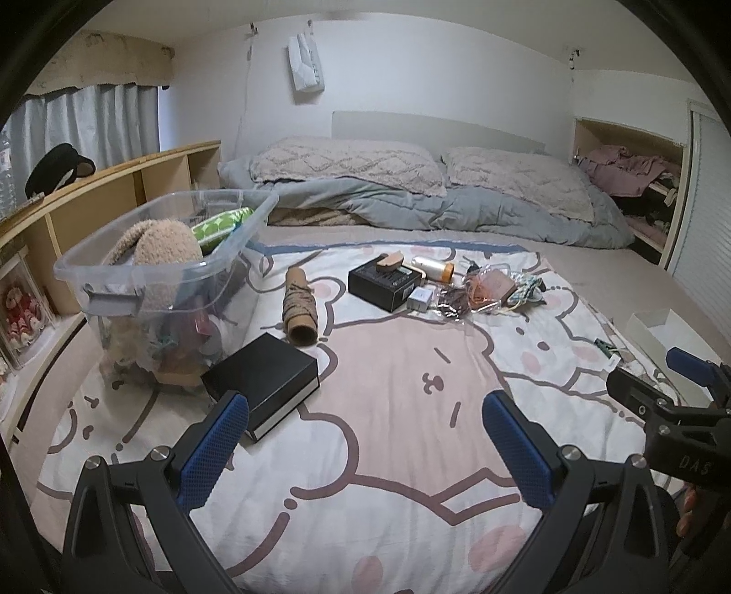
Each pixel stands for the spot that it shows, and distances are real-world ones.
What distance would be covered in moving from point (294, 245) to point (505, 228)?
2.359 ft

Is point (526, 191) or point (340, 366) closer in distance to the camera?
point (340, 366)

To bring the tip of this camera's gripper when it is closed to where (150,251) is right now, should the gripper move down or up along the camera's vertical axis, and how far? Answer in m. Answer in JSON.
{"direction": "up", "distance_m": 0.107}

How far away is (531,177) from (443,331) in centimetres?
91.8

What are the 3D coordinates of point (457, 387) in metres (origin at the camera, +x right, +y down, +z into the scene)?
(0.123, 0.096, 0.343)

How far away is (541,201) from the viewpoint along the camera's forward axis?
887 mm

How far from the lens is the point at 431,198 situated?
86.3cm

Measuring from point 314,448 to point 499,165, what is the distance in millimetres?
1130

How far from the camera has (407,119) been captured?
42.44 inches

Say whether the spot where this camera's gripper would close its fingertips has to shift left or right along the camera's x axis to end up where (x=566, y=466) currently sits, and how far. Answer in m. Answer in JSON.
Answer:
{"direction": "right", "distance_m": 0.058}

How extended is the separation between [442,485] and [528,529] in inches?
4.30

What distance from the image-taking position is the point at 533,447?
0.07m

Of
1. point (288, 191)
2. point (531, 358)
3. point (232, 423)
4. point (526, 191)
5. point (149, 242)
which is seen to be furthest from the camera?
point (526, 191)

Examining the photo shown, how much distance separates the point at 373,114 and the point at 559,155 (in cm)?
111.2

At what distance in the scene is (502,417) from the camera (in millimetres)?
88

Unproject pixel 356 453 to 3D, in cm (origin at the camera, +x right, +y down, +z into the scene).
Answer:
(-0.6, 14.6, 27.1)

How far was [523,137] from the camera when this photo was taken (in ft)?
3.64

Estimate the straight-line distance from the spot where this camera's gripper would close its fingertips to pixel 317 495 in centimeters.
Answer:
17.6

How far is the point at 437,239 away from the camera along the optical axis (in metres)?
0.81

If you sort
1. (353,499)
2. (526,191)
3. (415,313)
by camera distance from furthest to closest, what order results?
1. (526,191)
2. (415,313)
3. (353,499)

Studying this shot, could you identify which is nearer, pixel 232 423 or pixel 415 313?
pixel 232 423

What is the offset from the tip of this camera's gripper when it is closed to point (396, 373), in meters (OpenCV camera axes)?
(0.045, 0.044, 0.236)

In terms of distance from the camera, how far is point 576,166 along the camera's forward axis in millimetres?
1017

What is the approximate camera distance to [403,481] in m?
0.24

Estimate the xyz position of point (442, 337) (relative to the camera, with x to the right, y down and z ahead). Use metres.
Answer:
(0.126, 0.037, 0.428)

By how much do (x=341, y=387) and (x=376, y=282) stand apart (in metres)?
0.21

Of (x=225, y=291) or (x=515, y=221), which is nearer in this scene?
(x=225, y=291)
